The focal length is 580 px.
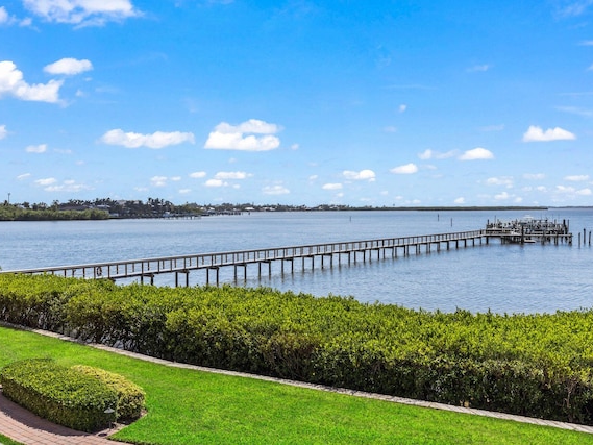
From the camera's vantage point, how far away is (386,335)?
36.3 feet

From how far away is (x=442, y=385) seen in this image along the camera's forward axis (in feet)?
32.7

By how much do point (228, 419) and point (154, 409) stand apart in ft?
4.41

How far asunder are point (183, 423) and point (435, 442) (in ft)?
12.1

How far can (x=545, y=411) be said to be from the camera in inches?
367

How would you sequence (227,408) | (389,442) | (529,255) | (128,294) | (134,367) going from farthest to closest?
1. (529,255)
2. (128,294)
3. (134,367)
4. (227,408)
5. (389,442)

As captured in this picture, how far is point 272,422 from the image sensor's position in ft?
28.9

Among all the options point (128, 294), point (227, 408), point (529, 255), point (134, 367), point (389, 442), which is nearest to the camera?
point (389, 442)

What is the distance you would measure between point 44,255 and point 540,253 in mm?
57320

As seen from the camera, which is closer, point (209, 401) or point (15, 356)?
point (209, 401)

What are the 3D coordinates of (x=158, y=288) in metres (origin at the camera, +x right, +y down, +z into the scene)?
(-3.83, 1.83, 16.27)

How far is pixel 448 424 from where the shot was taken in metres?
8.66

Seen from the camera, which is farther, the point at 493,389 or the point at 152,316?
the point at 152,316

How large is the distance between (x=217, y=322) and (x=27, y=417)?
4245mm

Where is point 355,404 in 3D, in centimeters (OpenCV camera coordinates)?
(98, 302, 960)

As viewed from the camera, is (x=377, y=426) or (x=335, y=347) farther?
(x=335, y=347)

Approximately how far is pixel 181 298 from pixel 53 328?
439cm

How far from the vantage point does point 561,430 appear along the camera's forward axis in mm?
8502

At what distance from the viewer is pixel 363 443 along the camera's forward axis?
800 cm

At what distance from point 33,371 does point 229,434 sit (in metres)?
3.69

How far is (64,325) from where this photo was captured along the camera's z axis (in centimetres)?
1570

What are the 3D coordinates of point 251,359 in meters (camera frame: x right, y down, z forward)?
(-0.91, 2.78, 11.83)

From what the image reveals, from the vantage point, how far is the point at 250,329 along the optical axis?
1198cm
